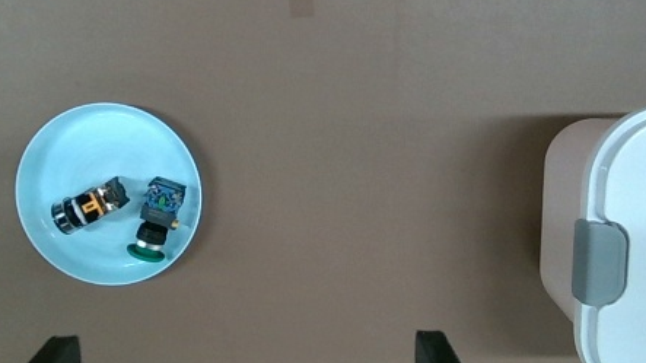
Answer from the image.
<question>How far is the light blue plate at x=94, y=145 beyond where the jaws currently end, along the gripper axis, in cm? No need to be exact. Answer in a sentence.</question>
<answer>Depth-wise, along the approach, the light blue plate at x=94, y=145 lies in front of the fingers by 40 cm.</answer>
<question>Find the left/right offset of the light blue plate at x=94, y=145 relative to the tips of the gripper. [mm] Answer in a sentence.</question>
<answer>The off-center distance of the light blue plate at x=94, y=145 from the gripper centerline is 185 mm to the left.</answer>
